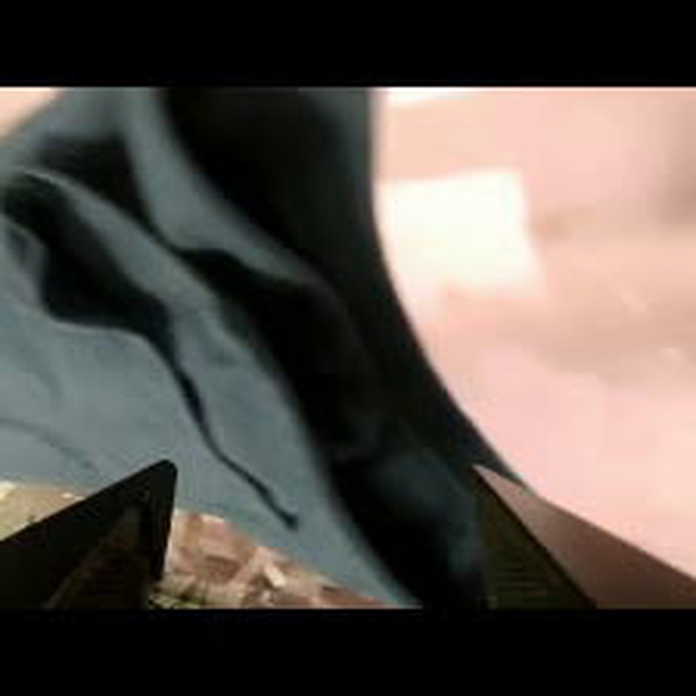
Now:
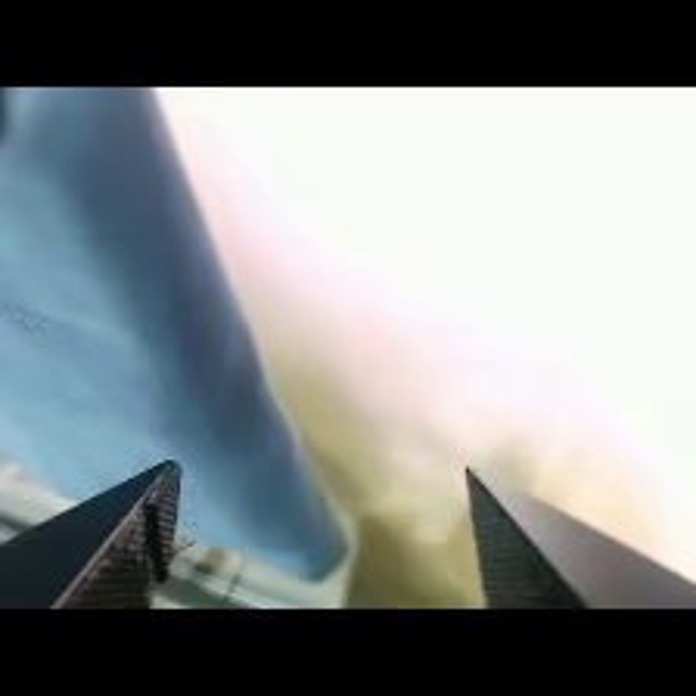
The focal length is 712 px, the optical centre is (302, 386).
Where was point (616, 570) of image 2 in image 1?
on the gripper
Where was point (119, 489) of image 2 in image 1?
on the gripper
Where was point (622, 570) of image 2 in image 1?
on the gripper
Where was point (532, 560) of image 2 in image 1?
on the gripper
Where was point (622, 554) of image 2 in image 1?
on the gripper
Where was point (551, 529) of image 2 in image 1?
on the gripper
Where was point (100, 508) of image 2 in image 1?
on the gripper
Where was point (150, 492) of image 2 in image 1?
on the gripper
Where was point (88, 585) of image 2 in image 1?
on the gripper
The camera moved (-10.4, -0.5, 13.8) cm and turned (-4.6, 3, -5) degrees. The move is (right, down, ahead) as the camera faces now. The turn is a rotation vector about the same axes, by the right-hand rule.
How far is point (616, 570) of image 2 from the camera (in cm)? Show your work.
In image 1: it moves with the camera, so can't triangulate
Depth by eye: about 13.0 cm
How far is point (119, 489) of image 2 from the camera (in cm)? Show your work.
In image 1: it moves with the camera, so can't triangulate
Depth by eye: about 17.2 cm
